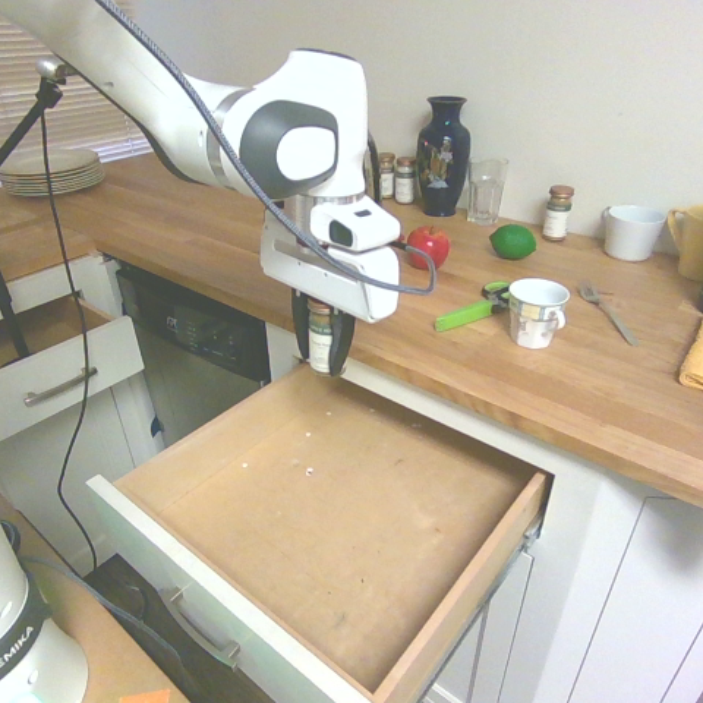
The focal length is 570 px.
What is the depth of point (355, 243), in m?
0.563
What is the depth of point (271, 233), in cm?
67.6
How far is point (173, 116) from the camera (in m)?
0.530
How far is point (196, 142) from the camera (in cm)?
51.5
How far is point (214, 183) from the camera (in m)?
0.541
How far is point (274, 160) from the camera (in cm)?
48.5
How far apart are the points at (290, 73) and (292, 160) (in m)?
0.084
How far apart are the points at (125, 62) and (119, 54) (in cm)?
0.8
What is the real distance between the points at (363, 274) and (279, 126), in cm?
17.0
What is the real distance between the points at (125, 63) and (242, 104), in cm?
10.3
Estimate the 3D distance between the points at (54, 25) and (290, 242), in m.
0.334
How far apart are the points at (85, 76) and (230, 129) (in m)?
0.126
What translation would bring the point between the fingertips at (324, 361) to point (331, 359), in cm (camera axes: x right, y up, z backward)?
1.0, 0.2, 3.0
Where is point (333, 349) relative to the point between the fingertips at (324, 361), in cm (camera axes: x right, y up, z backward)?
1.2, 1.5, 3.9
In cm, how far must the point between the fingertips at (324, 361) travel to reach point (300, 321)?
5.8
